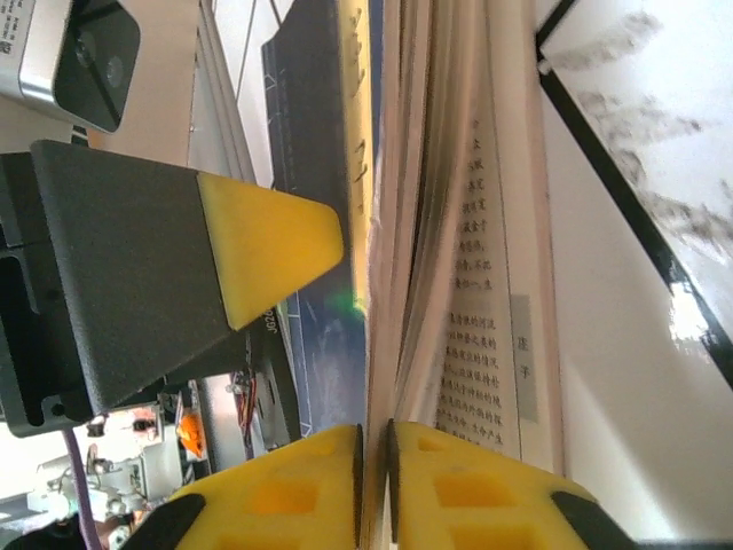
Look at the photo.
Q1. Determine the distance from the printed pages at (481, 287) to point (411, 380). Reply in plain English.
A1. The real-world distance between the printed pages at (481, 287) and point (411, 380) is approximately 1.2 inches.

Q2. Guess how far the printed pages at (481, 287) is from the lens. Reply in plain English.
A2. The distance between the lens and the printed pages at (481, 287) is 4.6 inches.

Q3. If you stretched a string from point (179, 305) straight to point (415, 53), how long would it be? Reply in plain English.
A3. The vector from point (179, 305) to point (415, 53) has a length of 2.9 inches.

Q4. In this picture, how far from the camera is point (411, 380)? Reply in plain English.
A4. From where the picture was taken, point (411, 380) is about 4.9 inches away.

